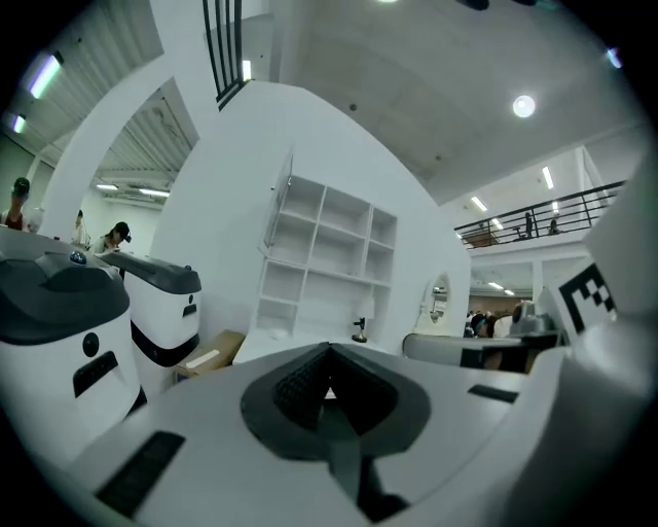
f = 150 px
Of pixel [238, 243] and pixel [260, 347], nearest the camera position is pixel [260, 347].
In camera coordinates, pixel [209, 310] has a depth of one hundred eleven centimetres.
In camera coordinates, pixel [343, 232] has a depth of one hundred twenty-one centimetres.
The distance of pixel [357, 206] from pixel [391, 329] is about one hundred twenty-six centimetres.
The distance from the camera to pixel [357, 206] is one hundred thirty-six centimetres.
